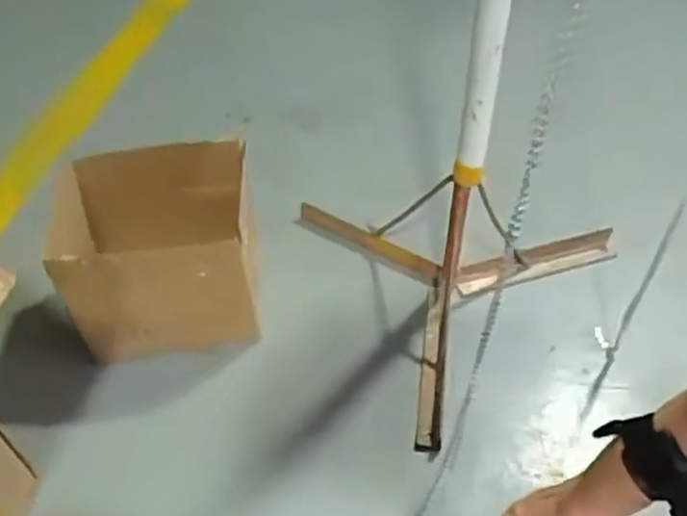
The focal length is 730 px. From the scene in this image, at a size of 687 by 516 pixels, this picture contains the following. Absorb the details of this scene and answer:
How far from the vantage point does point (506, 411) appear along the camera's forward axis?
1.122 metres

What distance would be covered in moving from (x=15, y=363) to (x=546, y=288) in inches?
37.31

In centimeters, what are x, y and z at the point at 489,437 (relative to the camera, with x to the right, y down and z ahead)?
(21.6, 26.5, 108.7)

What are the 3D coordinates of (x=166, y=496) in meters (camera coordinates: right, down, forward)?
(-0.252, 0.340, 1.049)

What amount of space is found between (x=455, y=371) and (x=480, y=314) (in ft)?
0.459

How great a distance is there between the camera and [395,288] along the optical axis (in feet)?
4.522

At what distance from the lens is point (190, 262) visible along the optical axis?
3.460 ft

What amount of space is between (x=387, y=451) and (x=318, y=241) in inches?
17.31

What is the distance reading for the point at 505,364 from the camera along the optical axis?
1.171 metres

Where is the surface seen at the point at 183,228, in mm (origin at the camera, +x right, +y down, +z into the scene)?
(-288, -53, 1319)

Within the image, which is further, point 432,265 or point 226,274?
point 432,265

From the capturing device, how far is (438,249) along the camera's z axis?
1.260m

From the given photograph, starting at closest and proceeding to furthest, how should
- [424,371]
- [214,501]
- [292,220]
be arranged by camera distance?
[214,501] < [424,371] < [292,220]

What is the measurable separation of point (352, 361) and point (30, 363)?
576 millimetres

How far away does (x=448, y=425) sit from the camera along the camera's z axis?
1109 millimetres

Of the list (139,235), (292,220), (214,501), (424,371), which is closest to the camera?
(214,501)

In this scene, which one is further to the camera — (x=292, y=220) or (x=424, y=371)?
(x=292, y=220)

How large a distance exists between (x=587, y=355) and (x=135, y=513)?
2.444 ft

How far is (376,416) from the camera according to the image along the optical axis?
1.117 m

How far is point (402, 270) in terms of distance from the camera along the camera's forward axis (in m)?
1.370

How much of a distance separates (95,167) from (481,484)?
780 mm

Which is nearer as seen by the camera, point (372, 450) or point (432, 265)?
point (372, 450)

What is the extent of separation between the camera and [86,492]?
103.5cm
